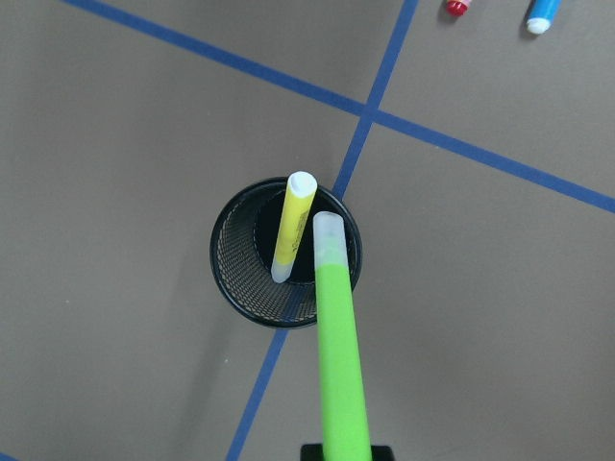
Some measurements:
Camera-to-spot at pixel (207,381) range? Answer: The depth is 0.376 metres.
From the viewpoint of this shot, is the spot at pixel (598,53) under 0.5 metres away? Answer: Yep
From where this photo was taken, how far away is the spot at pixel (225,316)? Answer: Roughly 0.368 metres.
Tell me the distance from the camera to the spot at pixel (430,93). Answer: About 0.334 metres.
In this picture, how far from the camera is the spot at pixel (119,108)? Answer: It's 0.356 metres away.
